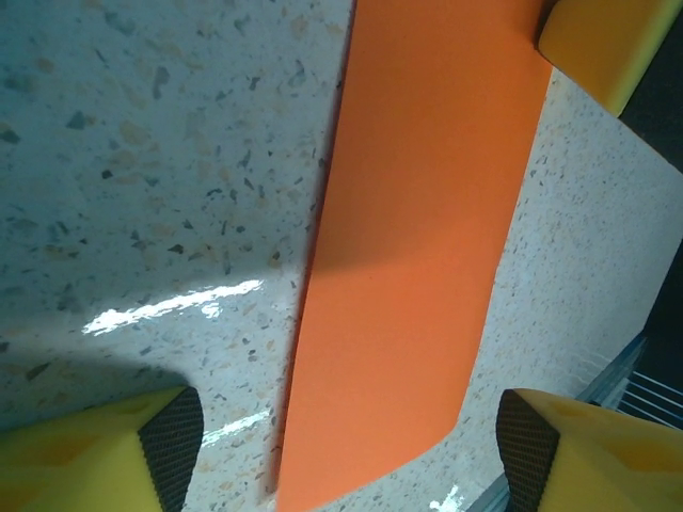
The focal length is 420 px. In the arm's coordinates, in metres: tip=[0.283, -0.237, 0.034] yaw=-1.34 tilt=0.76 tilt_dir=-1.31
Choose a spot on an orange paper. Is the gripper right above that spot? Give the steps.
Orange paper: at (444, 88)
Going straight down, the gripper lands at: (285, 357)
Gap right in the picture ≈ 0.056 m
Gap up in the picture ≈ 0.063 m
Picture right, in the arm's axes = (cos(yaw), sin(yaw)) = (cos(-1.34), sin(-1.34)) = (0.229, -0.973)
Picture up, in the arm's axes = (-sin(yaw), cos(yaw)) = (0.973, 0.229)
Move = gap right × picture right + gap up × picture up = 0.056 × (0.229, -0.973) + 0.063 × (0.973, 0.229) = (0.074, -0.040) m
Goal = tip + move = (0.283, -0.237) + (0.074, -0.040) = (0.357, -0.277) m
Distance to move = √(0.074² + (-0.040)²) = 0.084 m
Lined up (within 0.02 m)? 0.084 ≥ 0.02, so no
